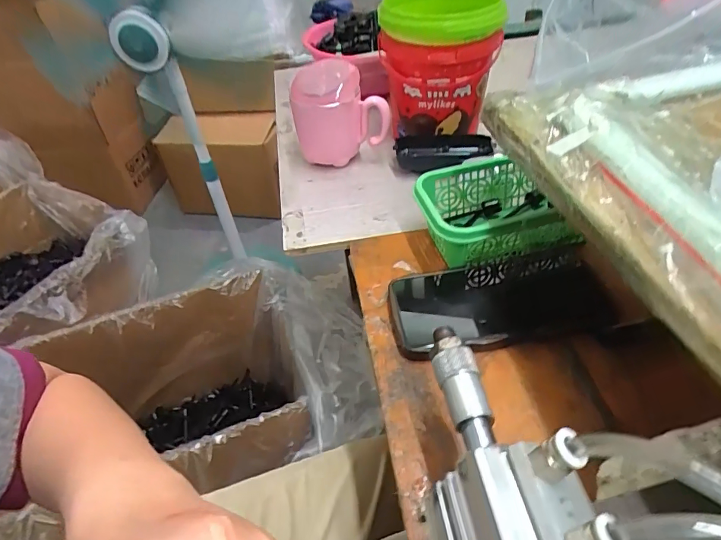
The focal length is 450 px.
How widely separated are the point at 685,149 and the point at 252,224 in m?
1.462

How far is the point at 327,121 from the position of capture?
1.639ft

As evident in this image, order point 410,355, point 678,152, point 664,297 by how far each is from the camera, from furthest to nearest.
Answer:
1. point 410,355
2. point 678,152
3. point 664,297

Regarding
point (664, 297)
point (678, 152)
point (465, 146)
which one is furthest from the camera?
point (465, 146)

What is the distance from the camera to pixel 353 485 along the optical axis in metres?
0.436

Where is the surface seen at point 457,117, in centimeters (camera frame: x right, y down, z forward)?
(11.0, -17.3, 50.8)

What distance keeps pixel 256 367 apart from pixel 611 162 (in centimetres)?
84.3

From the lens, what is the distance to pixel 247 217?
162.2 cm

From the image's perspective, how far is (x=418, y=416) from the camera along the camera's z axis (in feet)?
0.990

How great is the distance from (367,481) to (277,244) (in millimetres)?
1212

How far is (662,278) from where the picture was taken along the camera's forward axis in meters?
0.194

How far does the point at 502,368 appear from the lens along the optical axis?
324 millimetres

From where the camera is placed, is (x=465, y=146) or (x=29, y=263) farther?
(x=29, y=263)

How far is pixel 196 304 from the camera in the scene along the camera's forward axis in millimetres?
793

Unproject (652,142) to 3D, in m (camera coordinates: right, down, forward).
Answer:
(0.165, -0.072, 0.253)

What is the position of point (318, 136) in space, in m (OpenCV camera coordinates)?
(-0.050, -0.157, 0.527)

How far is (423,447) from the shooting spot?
0.287m

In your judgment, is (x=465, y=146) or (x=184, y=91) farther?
(x=184, y=91)

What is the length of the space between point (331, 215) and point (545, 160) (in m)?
0.256

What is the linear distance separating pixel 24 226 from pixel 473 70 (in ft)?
3.919

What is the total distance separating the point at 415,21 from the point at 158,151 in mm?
1422

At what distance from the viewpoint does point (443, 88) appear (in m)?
0.479

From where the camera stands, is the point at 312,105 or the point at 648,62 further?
the point at 312,105
